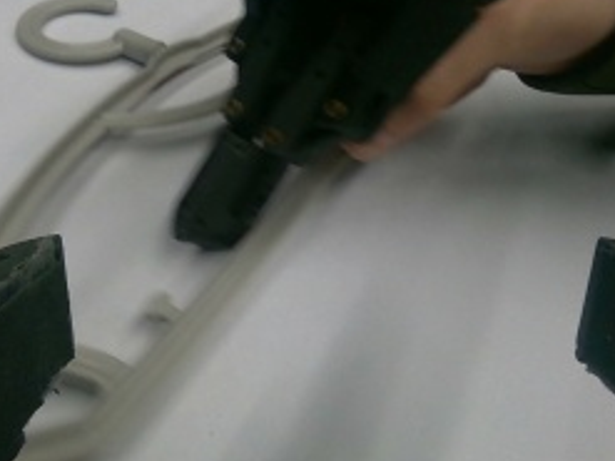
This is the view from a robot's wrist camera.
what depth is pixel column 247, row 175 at Roughly 18.5cm.
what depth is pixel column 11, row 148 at Roughly 21.7cm.
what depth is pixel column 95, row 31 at Roughly 28.4cm.
